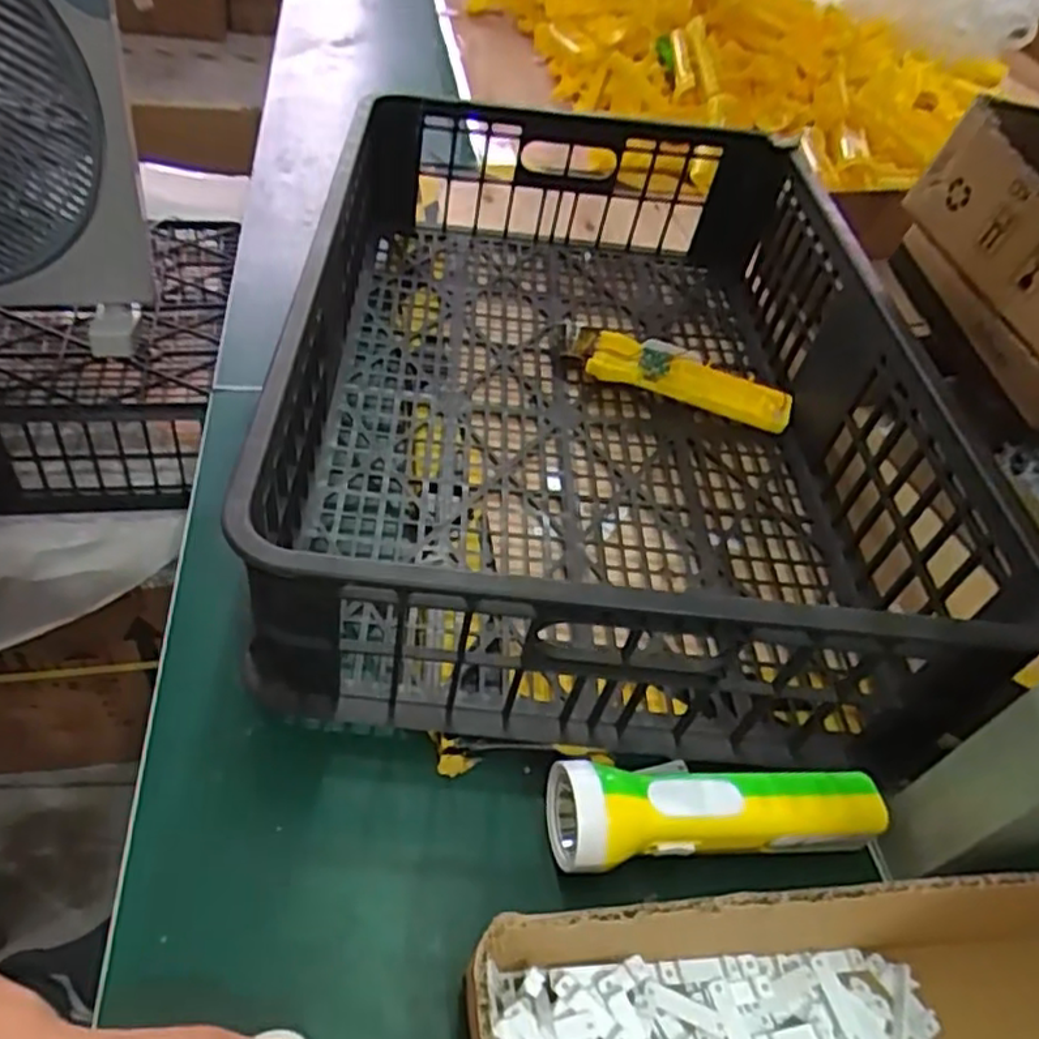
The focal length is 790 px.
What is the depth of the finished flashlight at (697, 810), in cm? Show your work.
Edge pixels: (545, 816), (888, 816)
Physical span ≈ 17.8 cm
Span in pixels = 888 - 545 = 343 px
Depth = focal length × physical span / span in pixels = 790 × 17.8 / 343 = 41.0 cm
